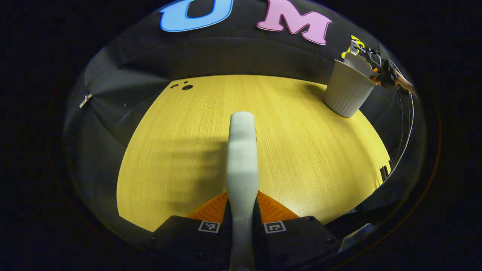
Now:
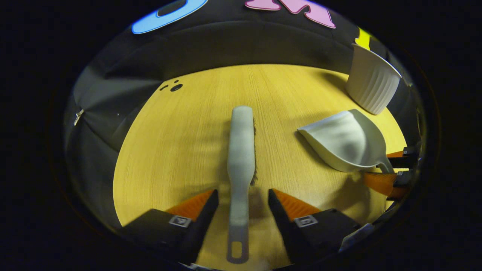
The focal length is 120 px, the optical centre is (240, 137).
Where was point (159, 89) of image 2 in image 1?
[170, 86]
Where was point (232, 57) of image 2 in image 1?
[235, 68]
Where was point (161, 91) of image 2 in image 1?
[172, 89]
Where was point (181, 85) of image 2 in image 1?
[191, 86]
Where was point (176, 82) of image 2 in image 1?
[185, 83]
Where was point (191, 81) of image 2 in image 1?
[200, 84]
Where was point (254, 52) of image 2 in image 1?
[254, 65]
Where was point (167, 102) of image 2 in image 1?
[179, 101]
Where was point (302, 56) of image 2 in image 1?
[291, 71]
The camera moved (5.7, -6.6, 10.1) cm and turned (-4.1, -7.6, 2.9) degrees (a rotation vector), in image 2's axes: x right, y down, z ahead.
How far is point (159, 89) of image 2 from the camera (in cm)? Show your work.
In image 1: (170, 86)
Lens distortion: too large to triangulate
Depth by eye ≈ 42.6 cm
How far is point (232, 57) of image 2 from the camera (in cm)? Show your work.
In image 1: (235, 68)
Lens distortion: too large to triangulate
Depth by eye ≈ 39.8 cm
